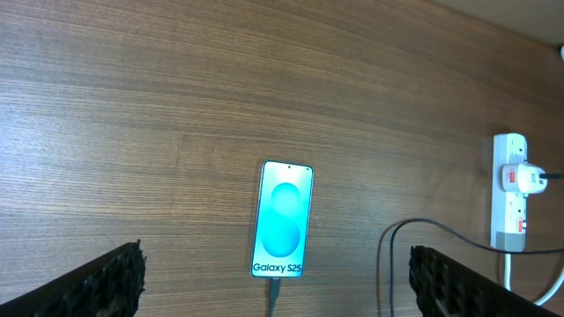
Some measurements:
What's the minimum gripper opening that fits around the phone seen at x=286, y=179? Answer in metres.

0.068 m

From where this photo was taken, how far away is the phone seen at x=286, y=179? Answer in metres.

0.372 m

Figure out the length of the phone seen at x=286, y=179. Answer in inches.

5.7 in

